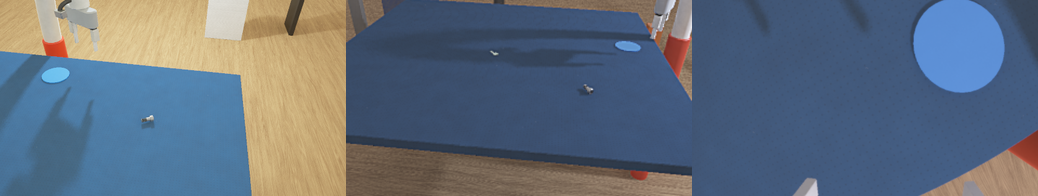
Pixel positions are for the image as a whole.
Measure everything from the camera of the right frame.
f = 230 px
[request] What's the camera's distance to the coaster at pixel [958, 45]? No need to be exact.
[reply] ~8 in
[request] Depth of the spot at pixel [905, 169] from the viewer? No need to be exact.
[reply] ~9 in
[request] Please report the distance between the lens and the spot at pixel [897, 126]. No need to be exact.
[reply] ~9 in
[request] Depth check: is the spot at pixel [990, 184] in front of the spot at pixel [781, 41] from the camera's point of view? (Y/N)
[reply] N
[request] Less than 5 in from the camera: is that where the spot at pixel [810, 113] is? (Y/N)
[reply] N
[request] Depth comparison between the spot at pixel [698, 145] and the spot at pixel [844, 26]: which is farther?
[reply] the spot at pixel [698, 145]
